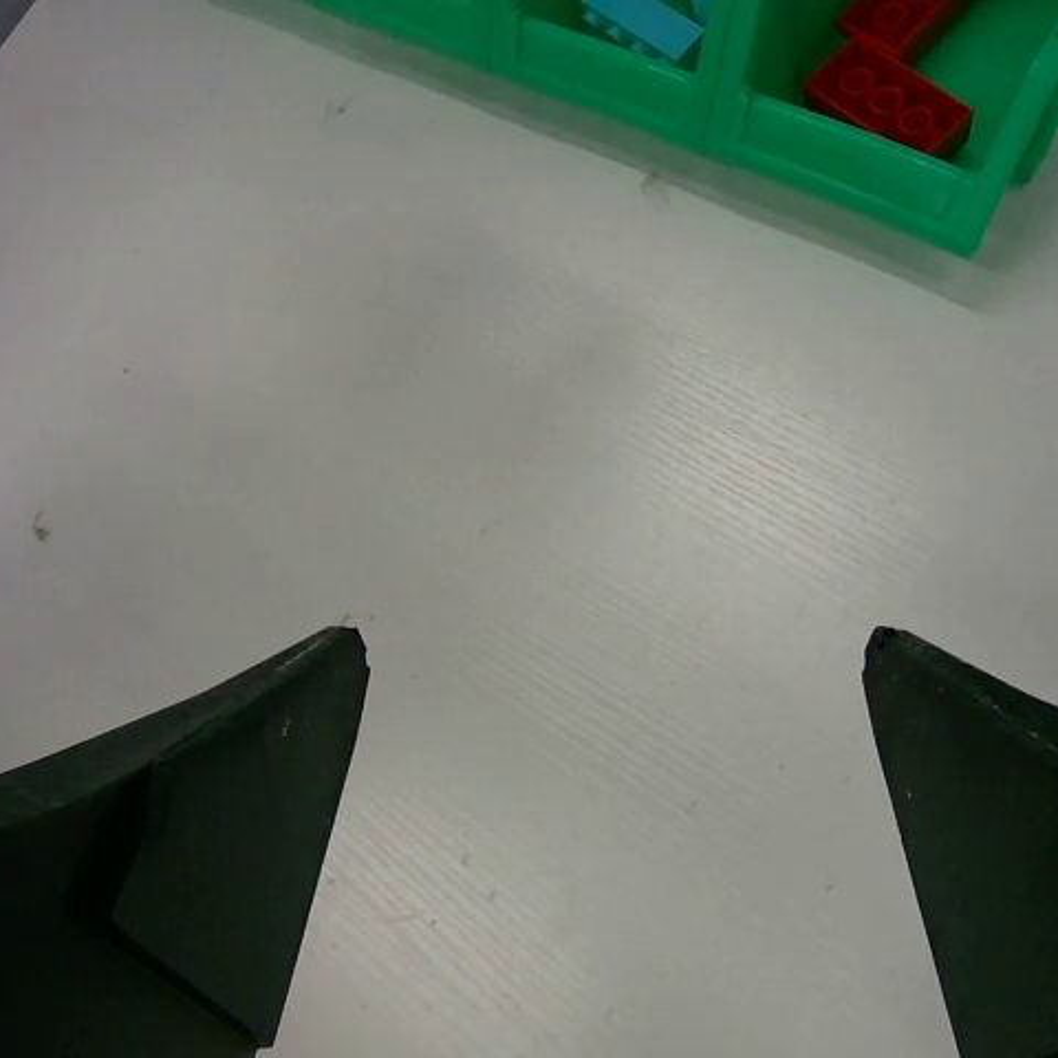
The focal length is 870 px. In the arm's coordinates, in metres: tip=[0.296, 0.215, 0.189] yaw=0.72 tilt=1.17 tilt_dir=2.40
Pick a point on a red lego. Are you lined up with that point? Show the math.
Red lego: pixel (865, 87)
Spot straight below the gripper: (746, 726)
Offset right in the image ~ 0.065 m
Offset up in the image ~ 0.252 m
Image right, in the arm's axes = (cos(yaw), sin(yaw)) = (cos(0.72), sin(0.72)) = (0.752, 0.659)
Image up, in the arm's axes = (-sin(yaw), cos(yaw)) = (-0.659, 0.752)
Move = offset right * image right + offset up * image up = 0.065 * (0.752, 0.659) + 0.252 * (-0.659, 0.752) = (-0.117, 0.232) m
Goal = tip + move = (0.296, 0.215) + (-0.117, 0.232) = (0.179, 0.447) m
Distance to move = sqrt((-0.117)**2 + 0.232**2) = 0.260 m
Lined up (within 0.02 m)? 0.260 >= 0.02, so no
